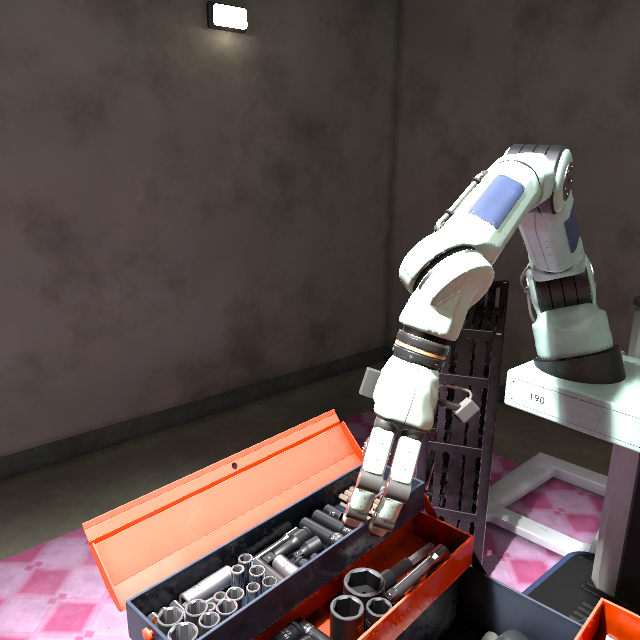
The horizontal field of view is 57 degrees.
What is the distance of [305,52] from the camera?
3.00 metres

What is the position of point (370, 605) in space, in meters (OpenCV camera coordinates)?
(0.057, 0.325, 0.675)

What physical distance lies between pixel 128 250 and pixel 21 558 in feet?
4.21

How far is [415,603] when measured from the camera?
695 mm

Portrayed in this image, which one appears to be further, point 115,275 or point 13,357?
point 115,275

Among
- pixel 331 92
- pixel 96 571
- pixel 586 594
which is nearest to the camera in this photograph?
pixel 586 594

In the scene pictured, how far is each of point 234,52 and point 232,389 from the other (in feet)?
5.46

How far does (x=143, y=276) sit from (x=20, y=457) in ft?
3.03

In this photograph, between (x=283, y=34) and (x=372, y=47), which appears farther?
(x=372, y=47)

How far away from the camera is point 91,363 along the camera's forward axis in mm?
2620

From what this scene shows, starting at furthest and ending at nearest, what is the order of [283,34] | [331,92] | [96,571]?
[331,92] > [283,34] > [96,571]

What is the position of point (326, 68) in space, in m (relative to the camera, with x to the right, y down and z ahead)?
(0.034, -1.317, 3.104)

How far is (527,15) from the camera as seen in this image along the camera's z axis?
2790 mm

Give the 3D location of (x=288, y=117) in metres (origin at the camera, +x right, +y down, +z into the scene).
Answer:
(-0.160, -1.030, 3.016)

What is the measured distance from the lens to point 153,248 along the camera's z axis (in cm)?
269.3

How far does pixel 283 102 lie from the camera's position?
2977 mm

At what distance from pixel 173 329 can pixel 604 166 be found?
211.4 centimetres

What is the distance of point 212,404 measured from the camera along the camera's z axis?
308.0cm

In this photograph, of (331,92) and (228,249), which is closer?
(228,249)

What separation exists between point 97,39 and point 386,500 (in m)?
2.36

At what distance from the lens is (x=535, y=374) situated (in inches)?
47.76

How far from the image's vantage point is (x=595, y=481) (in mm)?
2402

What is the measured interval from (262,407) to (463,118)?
1.88m
